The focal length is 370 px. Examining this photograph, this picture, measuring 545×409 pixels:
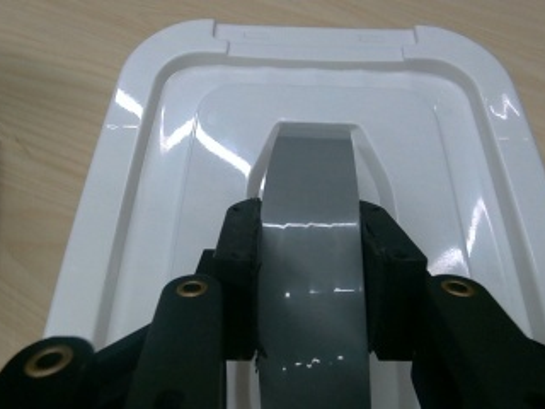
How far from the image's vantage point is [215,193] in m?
0.131

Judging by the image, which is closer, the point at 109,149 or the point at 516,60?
the point at 109,149

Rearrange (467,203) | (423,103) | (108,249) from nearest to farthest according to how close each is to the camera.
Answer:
1. (108,249)
2. (467,203)
3. (423,103)

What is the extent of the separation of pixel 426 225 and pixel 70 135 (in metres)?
0.216

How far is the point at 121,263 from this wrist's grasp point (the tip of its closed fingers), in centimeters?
5.6

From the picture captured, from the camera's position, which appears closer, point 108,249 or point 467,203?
point 108,249

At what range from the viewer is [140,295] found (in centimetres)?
10.8

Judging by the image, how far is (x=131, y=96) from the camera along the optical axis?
15.3 cm

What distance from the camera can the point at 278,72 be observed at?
16.6cm

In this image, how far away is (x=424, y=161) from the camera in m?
0.142

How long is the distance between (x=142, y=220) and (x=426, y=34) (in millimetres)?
147

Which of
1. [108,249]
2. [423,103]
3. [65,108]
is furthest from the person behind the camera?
[65,108]

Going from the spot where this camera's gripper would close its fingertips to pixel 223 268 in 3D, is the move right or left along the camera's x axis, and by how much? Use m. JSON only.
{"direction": "left", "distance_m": 0.018}

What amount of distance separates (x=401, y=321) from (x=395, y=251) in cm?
1.4

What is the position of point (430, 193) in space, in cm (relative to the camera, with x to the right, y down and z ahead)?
(5.7, -0.4, 13.4)

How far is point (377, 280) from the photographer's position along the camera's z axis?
7.5cm

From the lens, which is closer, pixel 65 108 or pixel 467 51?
pixel 467 51

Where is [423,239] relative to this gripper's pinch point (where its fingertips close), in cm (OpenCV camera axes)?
(4.1, 0.5, 0.9)

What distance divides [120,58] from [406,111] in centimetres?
20.7

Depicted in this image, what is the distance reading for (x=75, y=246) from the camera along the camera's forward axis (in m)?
0.110

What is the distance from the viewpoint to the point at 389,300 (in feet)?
0.240

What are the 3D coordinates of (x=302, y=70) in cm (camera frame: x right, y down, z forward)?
(1.3, -6.0, 16.6)

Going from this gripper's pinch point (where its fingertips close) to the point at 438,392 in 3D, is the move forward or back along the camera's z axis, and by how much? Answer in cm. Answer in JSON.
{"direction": "back", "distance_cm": 5.0}

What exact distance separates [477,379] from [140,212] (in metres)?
0.109

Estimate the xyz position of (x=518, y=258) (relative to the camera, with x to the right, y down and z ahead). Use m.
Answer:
(0.075, 0.016, 0.112)

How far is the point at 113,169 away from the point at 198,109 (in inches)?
1.80

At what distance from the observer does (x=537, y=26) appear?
10.31 inches
